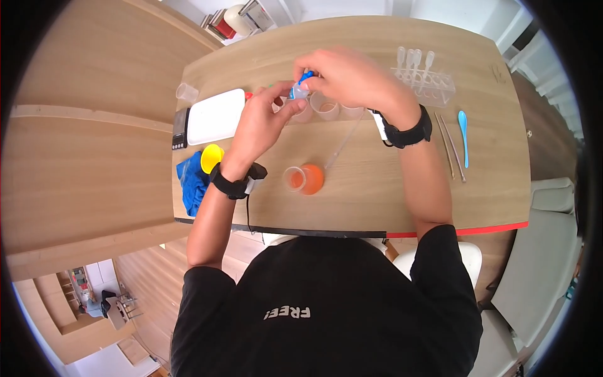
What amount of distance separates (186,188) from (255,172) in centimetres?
30.1

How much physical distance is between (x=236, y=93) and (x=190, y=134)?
19.2 cm

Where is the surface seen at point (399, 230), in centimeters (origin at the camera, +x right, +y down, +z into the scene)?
(22.6, 8.0, 36.9)

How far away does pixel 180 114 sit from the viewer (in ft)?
1.692

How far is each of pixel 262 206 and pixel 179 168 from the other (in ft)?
1.015

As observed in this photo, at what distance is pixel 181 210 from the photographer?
0.546m

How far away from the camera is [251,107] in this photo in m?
0.243

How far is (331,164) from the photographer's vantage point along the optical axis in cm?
40.0

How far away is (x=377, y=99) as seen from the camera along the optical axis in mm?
169

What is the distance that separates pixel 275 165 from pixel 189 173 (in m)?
0.276

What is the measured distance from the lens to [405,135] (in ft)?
0.610

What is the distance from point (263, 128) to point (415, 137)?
0.632 ft

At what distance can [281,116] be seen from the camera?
0.262m

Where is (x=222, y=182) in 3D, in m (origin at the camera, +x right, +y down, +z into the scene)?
(-0.106, -0.015, 0.273)

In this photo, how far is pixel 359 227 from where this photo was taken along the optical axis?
393 millimetres

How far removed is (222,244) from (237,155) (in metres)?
0.181

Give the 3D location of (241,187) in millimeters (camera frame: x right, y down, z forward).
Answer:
(-83, -9, 294)

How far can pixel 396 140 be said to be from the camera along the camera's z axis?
0.201 meters
